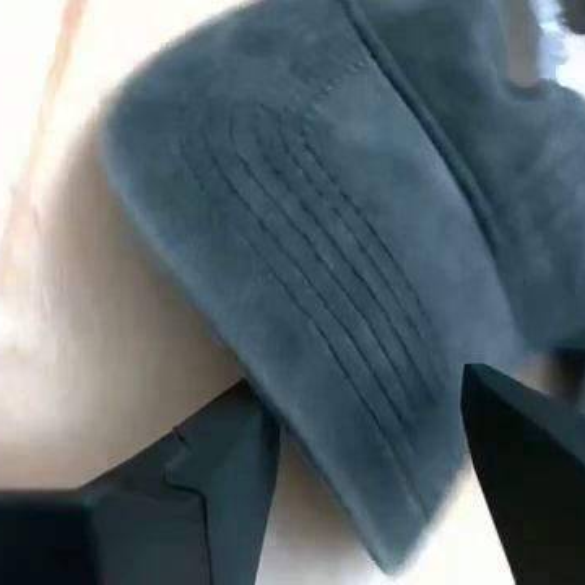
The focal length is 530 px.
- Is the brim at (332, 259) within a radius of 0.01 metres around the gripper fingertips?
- no
